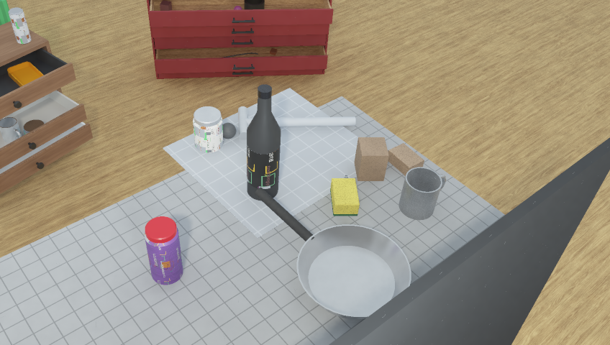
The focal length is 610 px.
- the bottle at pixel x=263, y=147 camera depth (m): 1.34
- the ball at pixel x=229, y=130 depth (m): 1.58
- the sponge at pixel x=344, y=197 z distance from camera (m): 1.42
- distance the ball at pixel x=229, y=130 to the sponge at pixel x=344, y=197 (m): 0.37
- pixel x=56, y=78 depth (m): 2.32
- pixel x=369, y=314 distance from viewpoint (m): 1.24
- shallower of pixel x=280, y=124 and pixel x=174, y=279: pixel x=174, y=279
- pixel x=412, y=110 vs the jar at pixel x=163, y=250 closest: jar at pixel x=163, y=250
